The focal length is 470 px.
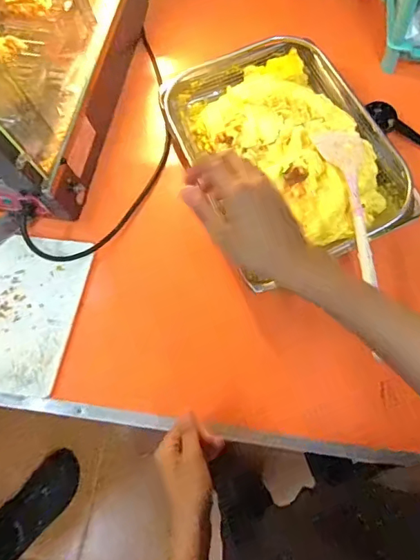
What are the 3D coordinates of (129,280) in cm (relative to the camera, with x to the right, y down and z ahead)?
(-11.0, -0.8, 70.1)

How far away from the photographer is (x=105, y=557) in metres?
1.49

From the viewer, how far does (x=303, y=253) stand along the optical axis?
16.50 inches

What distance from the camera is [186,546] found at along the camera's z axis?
1.600 feet

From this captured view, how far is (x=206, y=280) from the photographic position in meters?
0.69

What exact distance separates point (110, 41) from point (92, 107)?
0.11 meters

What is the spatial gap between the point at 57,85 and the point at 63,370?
1.253 ft

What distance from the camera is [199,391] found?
69.9 cm

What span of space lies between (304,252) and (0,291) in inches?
18.77

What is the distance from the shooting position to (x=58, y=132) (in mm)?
628

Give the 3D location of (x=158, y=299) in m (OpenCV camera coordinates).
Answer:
(-0.069, 0.019, 0.699)

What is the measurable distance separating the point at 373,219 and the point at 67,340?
446mm

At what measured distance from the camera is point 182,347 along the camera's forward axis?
27.54 inches

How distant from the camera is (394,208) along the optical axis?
0.65 m

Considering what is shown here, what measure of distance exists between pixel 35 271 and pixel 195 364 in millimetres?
262

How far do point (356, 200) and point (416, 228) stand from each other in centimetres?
17.0

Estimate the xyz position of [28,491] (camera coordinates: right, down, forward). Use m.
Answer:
(-0.456, 0.521, 1.426)

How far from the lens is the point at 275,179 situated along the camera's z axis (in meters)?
0.67
